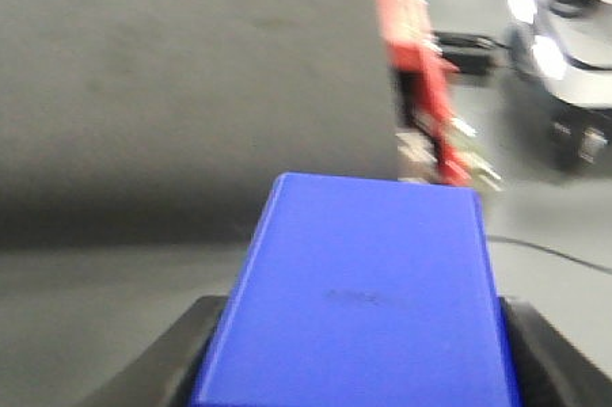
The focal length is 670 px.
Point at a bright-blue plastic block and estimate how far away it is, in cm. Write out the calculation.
Position in the image: (357, 371)
Edges: (217, 330), (509, 353)
Apparent size = sqrt((509 - 217)**2 + (353 - 330)**2) = 293 px
Actual size ~ 4.2 cm
Distance = focal length * actual size / apparent size = 670 * 4.2 / 293 = 9.6 cm
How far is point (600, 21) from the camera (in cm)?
148.1
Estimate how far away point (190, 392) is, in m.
0.09
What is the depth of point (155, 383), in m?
0.09
